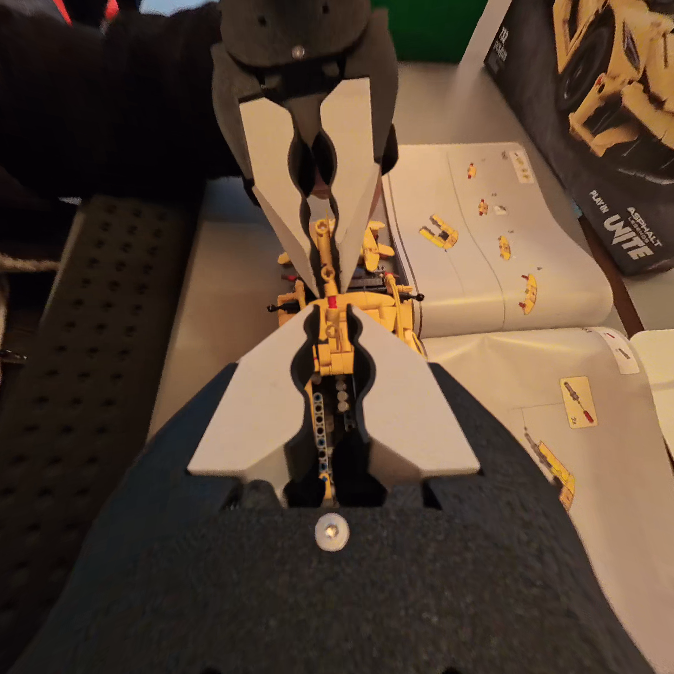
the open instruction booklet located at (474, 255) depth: 29.3 centimetres
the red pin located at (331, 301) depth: 14.8 centimetres
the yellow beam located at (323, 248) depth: 14.7 centimetres
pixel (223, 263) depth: 30.2 centimetres
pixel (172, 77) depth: 23.2 centimetres
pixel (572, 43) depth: 31.1 centimetres
